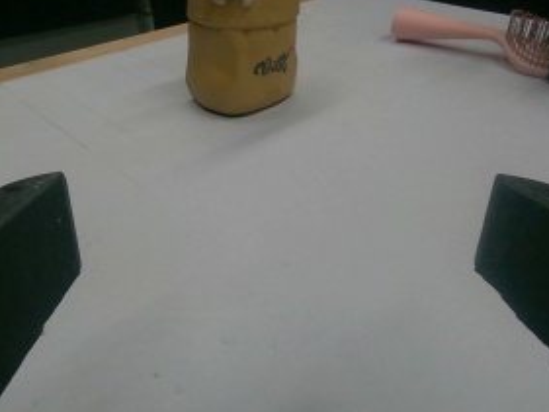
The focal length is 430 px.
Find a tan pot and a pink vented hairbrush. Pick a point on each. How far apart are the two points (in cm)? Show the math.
Tan pot: pixel (243, 61), depth ≈ 28.0 cm
Pink vented hairbrush: pixel (534, 40), depth ≈ 36.9 cm
Difference in the image plane ≈ 25.8 cm
Depth difference = 36.9 − 28.0 = 8.9 cm
Total distance = √(difference in the image plane² + depth difference²) = √(25.8² + 8.9²) = 27.3 cm
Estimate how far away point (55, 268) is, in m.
0.084
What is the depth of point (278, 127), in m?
0.292
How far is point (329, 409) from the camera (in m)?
0.138
